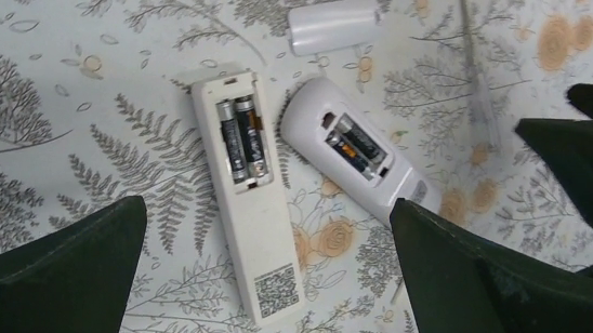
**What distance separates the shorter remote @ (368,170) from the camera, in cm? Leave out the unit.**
26.6

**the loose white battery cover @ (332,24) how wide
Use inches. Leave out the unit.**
1.1

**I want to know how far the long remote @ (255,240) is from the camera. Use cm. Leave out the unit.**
23.9

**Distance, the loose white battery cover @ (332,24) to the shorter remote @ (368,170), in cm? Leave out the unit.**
9.1

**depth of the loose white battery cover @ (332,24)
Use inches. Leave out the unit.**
9.8

